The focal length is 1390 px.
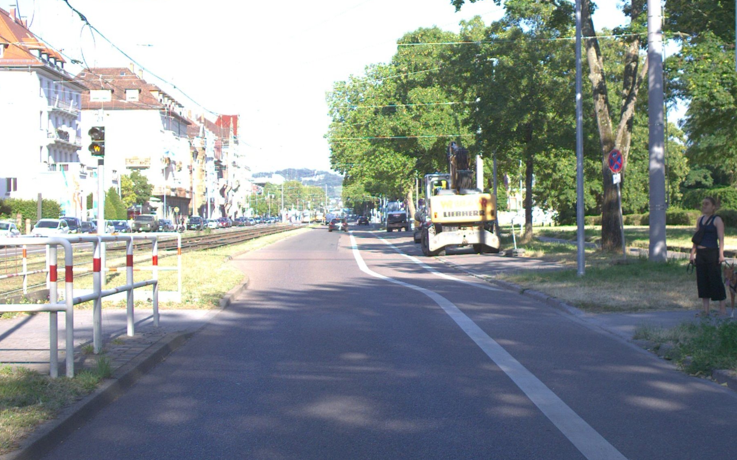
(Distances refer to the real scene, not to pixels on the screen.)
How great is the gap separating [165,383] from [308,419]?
236 cm

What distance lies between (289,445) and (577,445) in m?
1.91

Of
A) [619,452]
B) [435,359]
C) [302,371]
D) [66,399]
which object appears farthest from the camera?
[435,359]

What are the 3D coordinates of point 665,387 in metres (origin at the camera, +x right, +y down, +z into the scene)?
(2.66, 1.41, 12.52)

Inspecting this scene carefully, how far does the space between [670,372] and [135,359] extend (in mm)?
5192

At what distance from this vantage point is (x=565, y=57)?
57.0 meters

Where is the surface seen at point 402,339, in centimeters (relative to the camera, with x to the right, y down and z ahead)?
(41, 131, 1668)

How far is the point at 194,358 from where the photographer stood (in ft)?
47.4

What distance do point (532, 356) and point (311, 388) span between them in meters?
3.82

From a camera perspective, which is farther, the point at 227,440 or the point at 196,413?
the point at 196,413

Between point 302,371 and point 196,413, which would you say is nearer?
point 196,413

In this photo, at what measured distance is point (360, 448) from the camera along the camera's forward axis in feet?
29.9

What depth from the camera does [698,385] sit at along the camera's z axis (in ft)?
41.8

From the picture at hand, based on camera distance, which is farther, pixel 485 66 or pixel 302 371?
pixel 485 66

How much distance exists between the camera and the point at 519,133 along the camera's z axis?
58.4 meters

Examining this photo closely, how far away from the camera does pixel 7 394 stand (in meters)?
10.1

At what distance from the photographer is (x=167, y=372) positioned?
13.0m

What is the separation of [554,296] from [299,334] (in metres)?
8.49

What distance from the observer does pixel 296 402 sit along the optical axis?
36.7 ft

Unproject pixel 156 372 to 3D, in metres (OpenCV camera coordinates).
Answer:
(-1.94, 1.30, 12.76)

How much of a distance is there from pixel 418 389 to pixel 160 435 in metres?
3.20

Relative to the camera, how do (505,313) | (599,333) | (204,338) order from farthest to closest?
(505,313)
(599,333)
(204,338)

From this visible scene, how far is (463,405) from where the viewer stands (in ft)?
36.8
